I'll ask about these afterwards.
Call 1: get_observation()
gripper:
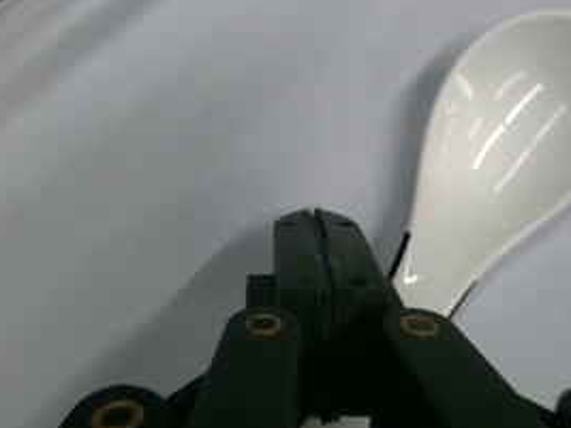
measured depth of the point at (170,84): 13 cm
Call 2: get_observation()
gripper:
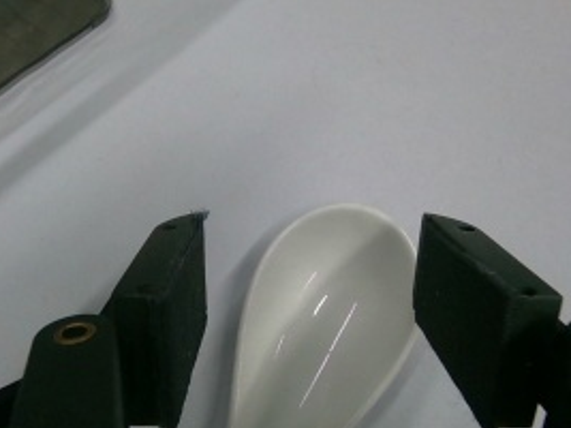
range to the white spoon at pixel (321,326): 12 cm
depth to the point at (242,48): 18 cm
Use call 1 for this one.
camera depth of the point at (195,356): 11 cm
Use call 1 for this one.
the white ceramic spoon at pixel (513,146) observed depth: 11 cm
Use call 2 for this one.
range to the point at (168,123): 16 cm
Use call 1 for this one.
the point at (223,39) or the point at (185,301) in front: The point at (185,301)
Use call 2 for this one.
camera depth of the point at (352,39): 19 cm
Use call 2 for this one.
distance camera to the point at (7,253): 13 cm
